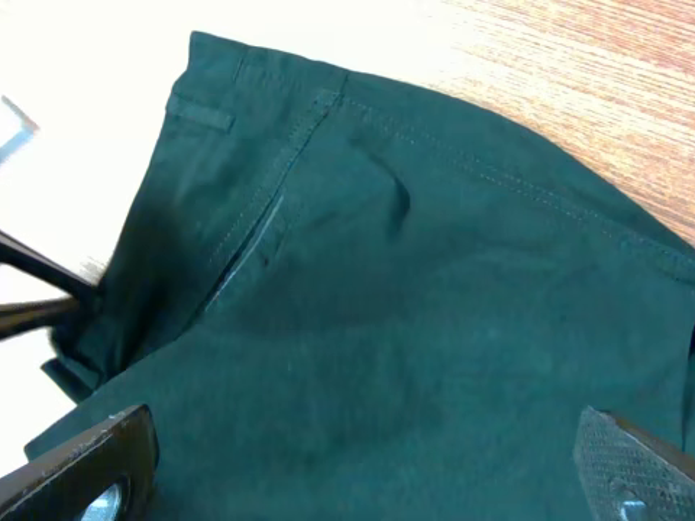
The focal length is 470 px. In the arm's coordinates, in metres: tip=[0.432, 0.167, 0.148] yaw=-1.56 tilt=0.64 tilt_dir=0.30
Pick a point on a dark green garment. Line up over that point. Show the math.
Dark green garment: at (391, 288)
Going straight down, the gripper lands at: (439, 379)
Offset right in the image ≈ -0.025 m
Offset up in the image ≈ 0.047 m
Image right, in the arm's axes = (cos(yaw), sin(yaw)) = (cos(-1.56), sin(-1.56)) = (0.011, -1.000)
Image up, in the arm's axes = (-sin(yaw), cos(yaw)) = (1.000, 0.011)
Move = offset right * image right + offset up * image up = -0.025 * (0.011, -1.000) + 0.047 * (1.000, 0.011) = (0.047, 0.026) m
Target = tip + move = (0.432, 0.167) + (0.047, 0.026) = (0.479, 0.193) m
Distance to move = sqrt(0.047^2 + 0.026^2) = 0.054 m
Lined up to begin with (within 0.02 m)? 0.054 >= 0.02, so no
